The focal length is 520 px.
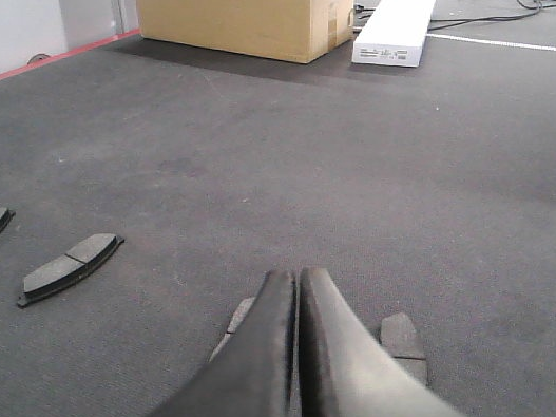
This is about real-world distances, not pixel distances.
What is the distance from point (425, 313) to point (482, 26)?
113.9 centimetres

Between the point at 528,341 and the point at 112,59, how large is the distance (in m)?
0.989

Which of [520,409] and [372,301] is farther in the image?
[372,301]

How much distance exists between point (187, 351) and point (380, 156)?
0.402 m

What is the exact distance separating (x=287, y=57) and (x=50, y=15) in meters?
0.534

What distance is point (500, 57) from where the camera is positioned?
1110 millimetres

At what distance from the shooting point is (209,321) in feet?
1.501

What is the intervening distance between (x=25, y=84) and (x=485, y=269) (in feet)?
2.882

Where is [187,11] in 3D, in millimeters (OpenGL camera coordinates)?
(-203, 442, -1152)

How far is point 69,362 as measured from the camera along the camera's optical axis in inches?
16.77

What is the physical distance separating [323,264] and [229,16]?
767 mm

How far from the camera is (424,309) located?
46.2cm

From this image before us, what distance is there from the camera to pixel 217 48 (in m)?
1.166

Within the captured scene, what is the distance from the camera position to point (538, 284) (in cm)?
48.7

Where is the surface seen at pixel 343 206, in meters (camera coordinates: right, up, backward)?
(0.076, 0.002, -0.608)

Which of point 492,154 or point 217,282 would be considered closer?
point 217,282

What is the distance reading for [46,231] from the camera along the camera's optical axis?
0.578m

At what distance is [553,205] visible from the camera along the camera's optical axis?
0.605 metres

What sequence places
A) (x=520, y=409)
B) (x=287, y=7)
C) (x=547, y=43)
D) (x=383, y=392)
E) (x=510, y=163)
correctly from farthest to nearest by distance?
(x=547, y=43) > (x=287, y=7) > (x=510, y=163) > (x=520, y=409) > (x=383, y=392)

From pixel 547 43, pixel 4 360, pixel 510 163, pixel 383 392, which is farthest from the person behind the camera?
pixel 547 43

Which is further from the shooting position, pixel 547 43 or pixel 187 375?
pixel 547 43

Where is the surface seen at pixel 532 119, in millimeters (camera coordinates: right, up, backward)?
(407, 142, -820)

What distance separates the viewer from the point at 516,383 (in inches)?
15.58
